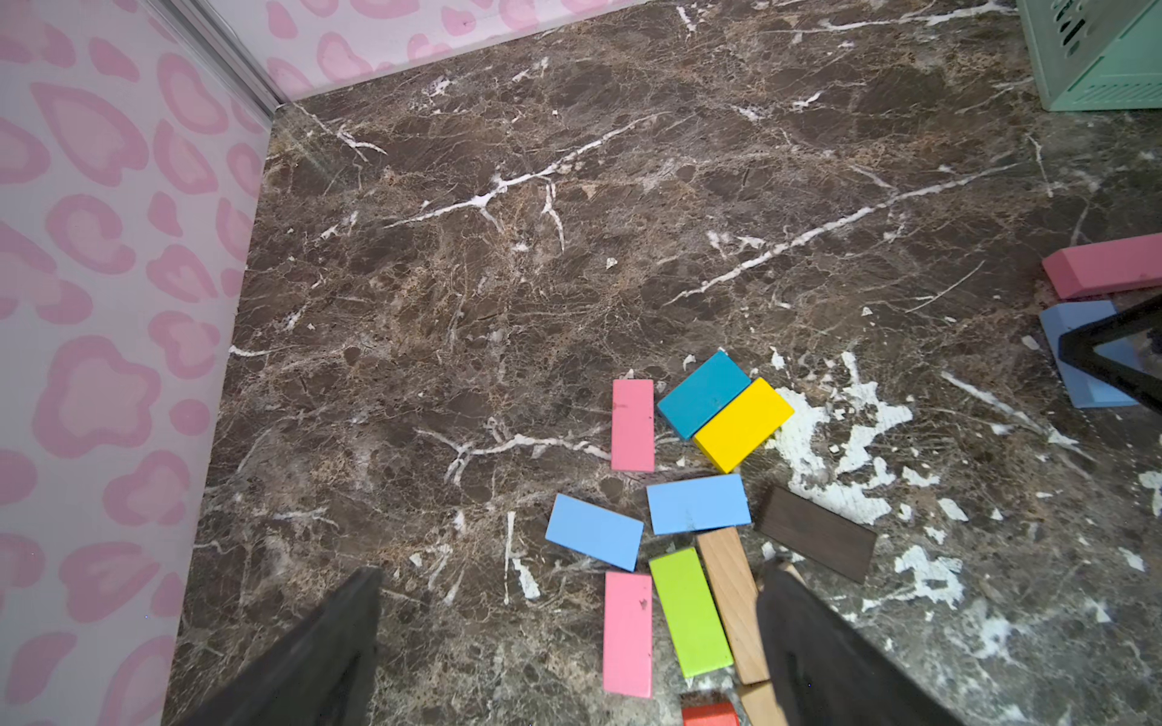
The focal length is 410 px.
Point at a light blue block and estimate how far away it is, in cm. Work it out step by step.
Location: (692, 505)
Edge pixels: (650, 511), (746, 498)
Apparent size = √((746 - 650)² + (511 - 498)²) = 97 px
True size ≈ 6.0 cm
Depth = focal length × true size / apparent size = 410 × 6.0 / 97 = 25.4 cm
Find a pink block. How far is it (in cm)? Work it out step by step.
Location: (627, 669)
Edge pixels: (604, 634), (652, 634)
Apparent size = 652 - 604 = 48 px
True size ≈ 2.8 cm
Depth = focal length × true size / apparent size = 410 × 2.8 / 48 = 23.9 cm
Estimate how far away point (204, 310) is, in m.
0.420
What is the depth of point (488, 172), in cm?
39.9
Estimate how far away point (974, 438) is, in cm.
25.6
